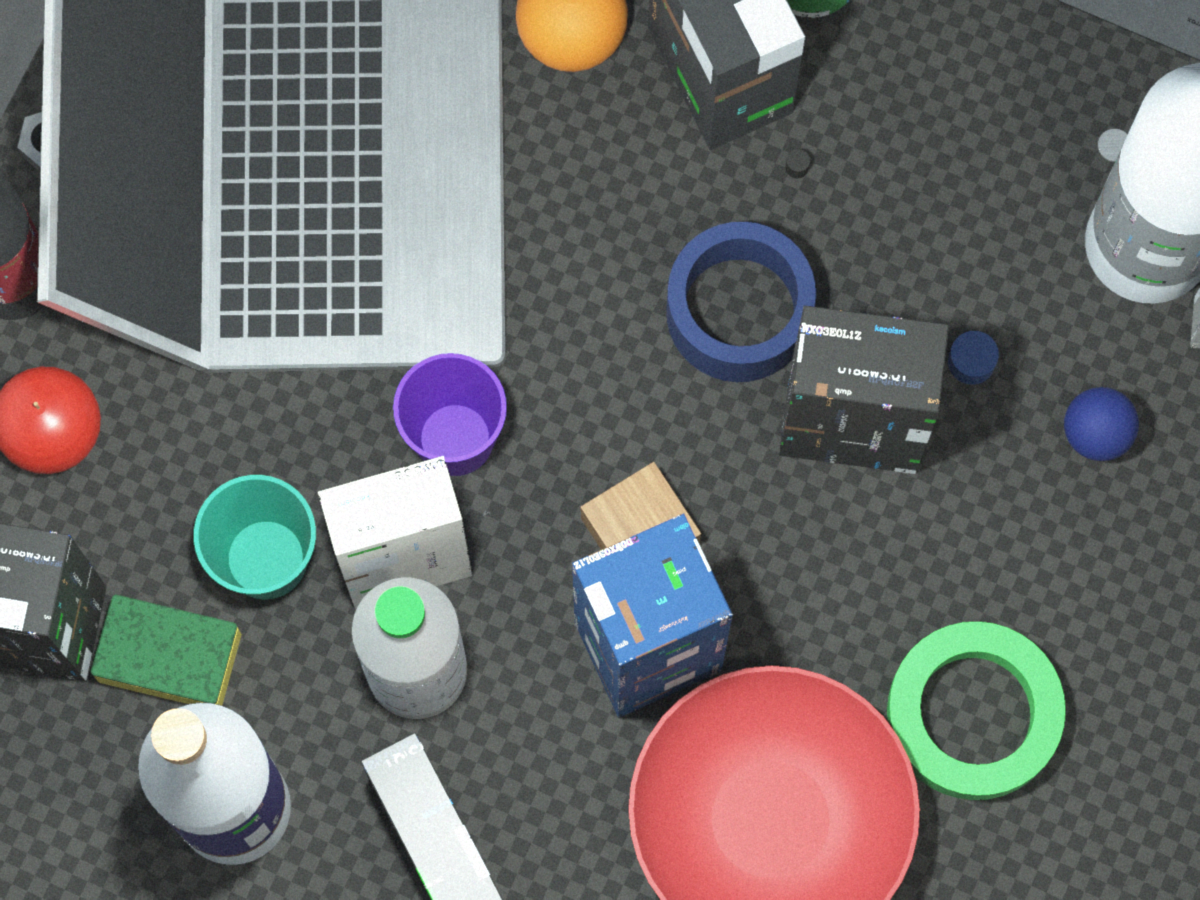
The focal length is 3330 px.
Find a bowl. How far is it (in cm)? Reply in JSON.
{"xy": [773, 793], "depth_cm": 220.6}
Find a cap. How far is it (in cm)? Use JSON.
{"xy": [797, 164], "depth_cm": 230.1}
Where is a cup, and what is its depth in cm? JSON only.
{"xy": [255, 536], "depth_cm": 224.9}
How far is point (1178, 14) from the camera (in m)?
3.265
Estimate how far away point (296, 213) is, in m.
2.295
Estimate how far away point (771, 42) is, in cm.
218.0
